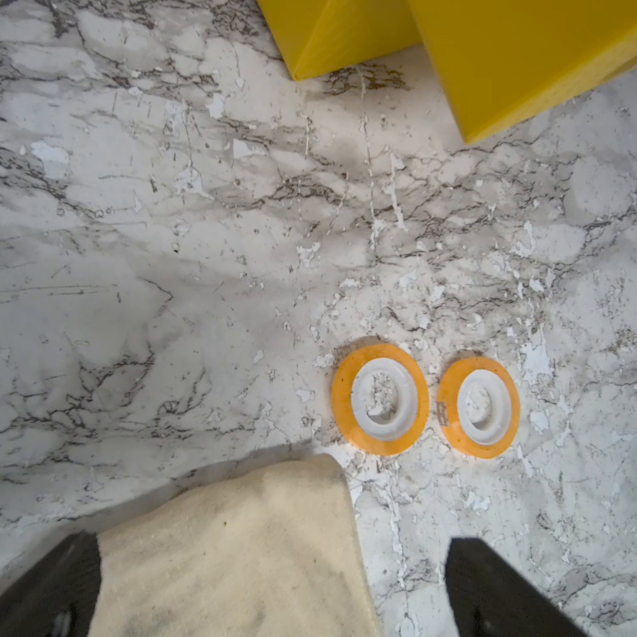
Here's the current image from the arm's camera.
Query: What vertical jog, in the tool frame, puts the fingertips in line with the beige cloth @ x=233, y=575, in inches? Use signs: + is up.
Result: -3.1
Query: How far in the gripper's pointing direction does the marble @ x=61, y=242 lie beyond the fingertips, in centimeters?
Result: 10.8
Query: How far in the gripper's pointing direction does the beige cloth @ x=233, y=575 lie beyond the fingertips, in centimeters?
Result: 4.6
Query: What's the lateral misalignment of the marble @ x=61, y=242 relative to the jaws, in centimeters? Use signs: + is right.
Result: -9.2
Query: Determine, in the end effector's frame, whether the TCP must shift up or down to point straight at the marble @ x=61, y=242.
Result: up
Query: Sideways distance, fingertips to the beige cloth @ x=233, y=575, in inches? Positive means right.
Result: -0.7
